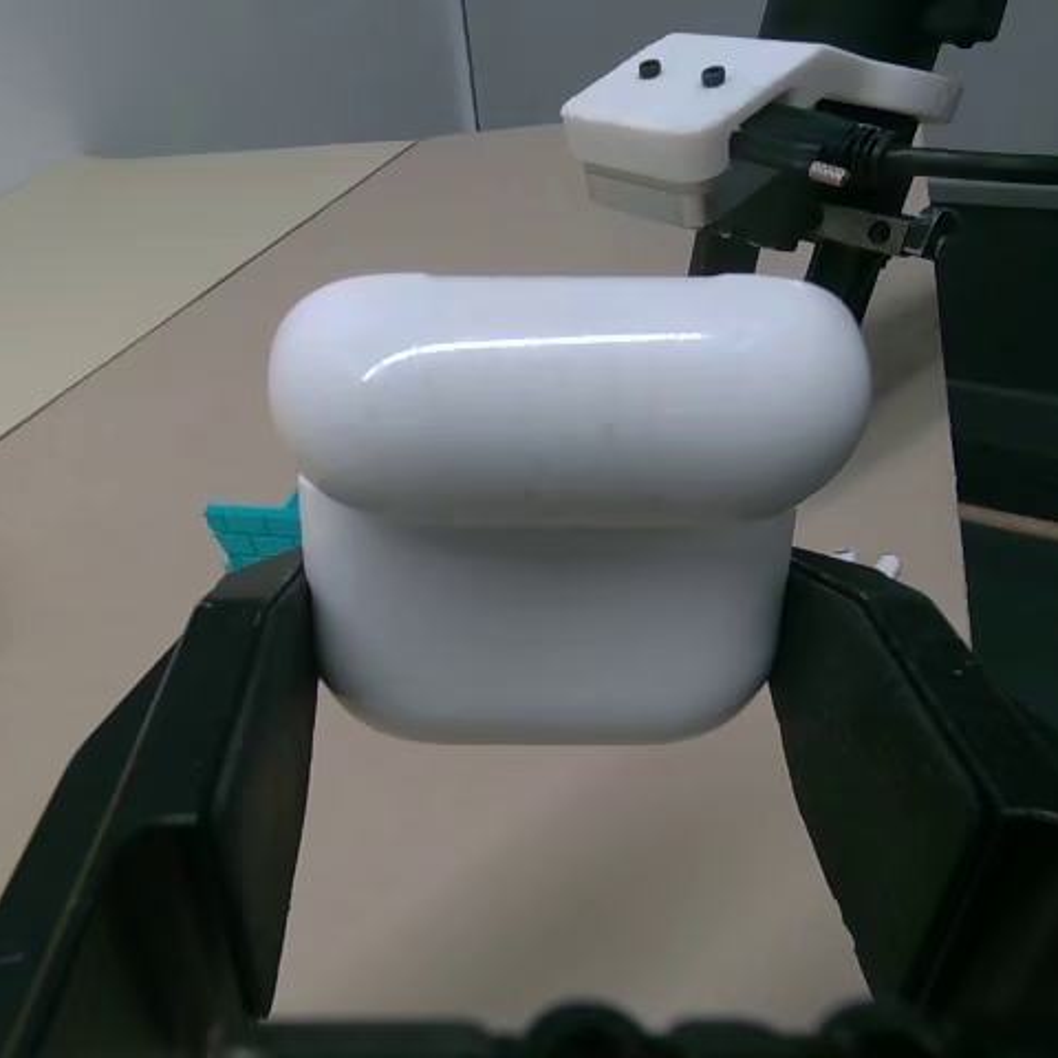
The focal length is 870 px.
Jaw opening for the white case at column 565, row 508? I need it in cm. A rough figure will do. Around 5 cm, I'd say.
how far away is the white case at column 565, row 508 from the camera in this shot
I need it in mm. 71 mm, roughly.
